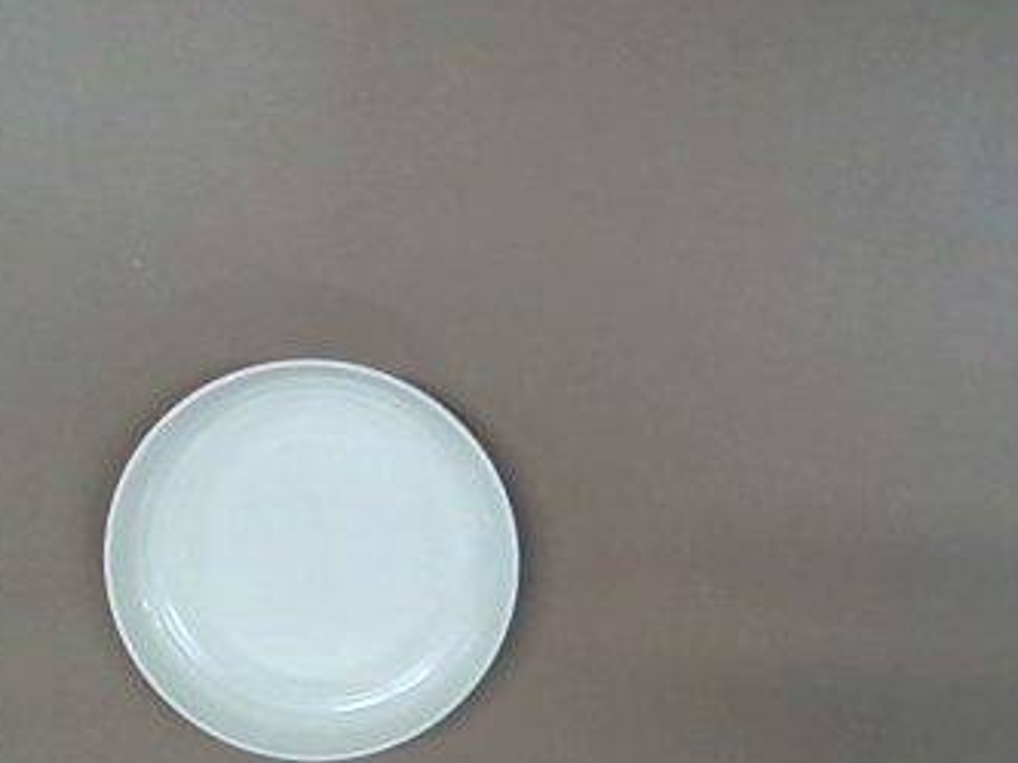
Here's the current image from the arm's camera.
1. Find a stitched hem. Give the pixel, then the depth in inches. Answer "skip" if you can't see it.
skip
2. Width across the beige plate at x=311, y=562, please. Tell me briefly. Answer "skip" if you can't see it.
Close to 7.9 in.
